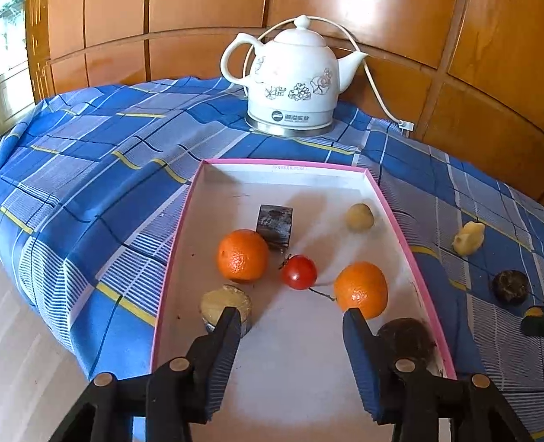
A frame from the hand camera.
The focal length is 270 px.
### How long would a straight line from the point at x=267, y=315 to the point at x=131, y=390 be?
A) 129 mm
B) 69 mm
A)

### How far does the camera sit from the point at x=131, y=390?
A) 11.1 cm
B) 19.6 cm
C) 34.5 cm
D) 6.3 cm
D)

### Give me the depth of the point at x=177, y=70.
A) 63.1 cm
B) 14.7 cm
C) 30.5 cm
A)

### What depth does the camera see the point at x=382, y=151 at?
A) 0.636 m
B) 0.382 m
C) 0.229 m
B)

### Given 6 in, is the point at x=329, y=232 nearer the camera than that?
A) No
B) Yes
A)

